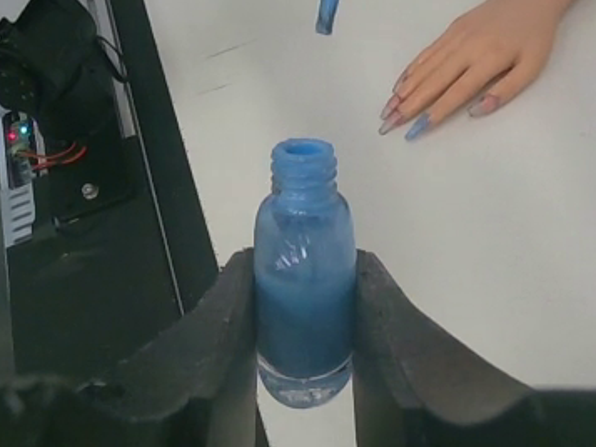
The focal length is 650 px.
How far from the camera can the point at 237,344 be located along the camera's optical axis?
9.8 centimetres

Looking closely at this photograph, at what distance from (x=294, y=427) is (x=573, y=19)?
1.364 ft

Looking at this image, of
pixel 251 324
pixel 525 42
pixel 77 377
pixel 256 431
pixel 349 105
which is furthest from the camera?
pixel 349 105

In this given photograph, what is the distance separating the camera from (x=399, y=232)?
49.2 centimetres

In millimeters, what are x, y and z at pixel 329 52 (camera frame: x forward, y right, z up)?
(587, 29, 156)

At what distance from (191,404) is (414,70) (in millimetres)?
507

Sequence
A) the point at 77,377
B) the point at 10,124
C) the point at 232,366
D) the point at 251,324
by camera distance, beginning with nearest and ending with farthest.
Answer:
the point at 232,366 → the point at 251,324 → the point at 77,377 → the point at 10,124

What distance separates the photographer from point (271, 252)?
0.403 ft

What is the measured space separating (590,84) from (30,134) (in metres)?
0.49

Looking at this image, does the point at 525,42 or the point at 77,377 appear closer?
the point at 77,377

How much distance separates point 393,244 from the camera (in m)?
0.49

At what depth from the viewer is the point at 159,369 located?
8.5cm

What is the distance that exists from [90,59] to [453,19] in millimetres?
321

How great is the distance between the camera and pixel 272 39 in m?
0.60

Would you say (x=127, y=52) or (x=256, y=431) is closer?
(x=256, y=431)

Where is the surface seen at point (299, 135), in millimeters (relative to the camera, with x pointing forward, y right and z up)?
(550, 2, 74)

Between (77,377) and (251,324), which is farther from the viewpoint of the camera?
(77,377)

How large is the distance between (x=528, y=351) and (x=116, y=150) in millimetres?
367

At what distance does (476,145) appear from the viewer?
1.691ft

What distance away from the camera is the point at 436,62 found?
53.4cm

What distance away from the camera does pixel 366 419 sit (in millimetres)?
110

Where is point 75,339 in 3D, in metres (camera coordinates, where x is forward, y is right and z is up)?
(0.491, -0.165, -0.086)

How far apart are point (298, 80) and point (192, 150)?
113 millimetres
